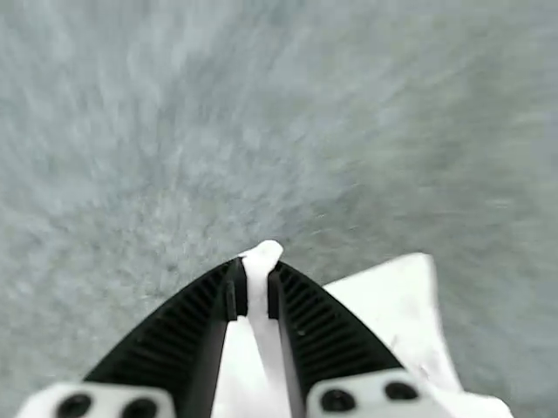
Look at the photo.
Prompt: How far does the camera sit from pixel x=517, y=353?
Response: I'd estimate 217 millimeters.

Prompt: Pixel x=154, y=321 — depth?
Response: Maybe 97 millimeters.

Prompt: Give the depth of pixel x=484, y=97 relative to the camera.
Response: I'd estimate 181 millimeters.

